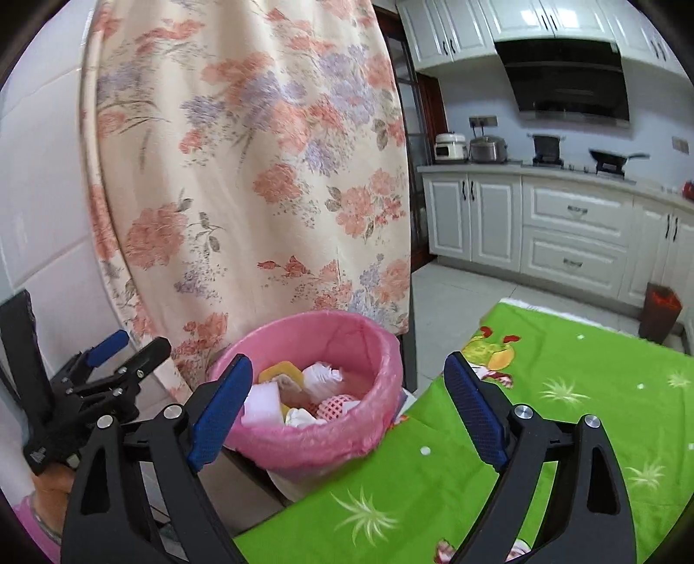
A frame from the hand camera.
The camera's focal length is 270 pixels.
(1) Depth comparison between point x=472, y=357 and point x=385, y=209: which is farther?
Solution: point x=385, y=209
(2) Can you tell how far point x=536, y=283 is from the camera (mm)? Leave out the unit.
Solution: 1460
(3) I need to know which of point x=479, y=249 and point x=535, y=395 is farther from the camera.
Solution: point x=479, y=249
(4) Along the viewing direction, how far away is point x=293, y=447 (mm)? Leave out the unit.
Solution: 208
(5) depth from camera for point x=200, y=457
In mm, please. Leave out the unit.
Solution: 61
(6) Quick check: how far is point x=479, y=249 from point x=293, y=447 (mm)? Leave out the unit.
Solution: 1837
